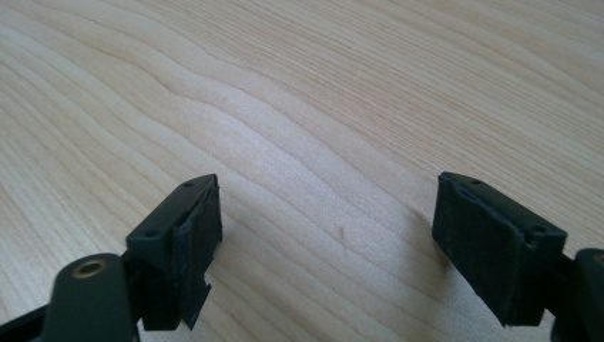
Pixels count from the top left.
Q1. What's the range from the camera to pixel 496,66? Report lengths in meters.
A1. 0.145

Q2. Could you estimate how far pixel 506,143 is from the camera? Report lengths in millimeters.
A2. 123

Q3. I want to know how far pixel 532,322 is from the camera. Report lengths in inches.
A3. 2.4

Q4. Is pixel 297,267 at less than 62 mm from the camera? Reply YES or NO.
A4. NO.

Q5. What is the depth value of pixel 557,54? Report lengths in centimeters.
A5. 14.8

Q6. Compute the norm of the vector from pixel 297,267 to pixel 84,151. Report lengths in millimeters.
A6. 94

